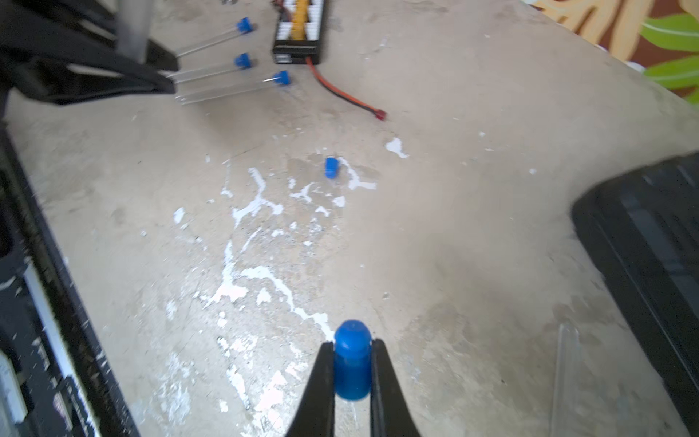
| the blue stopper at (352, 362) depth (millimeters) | 84 |
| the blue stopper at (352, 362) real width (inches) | 0.5 |
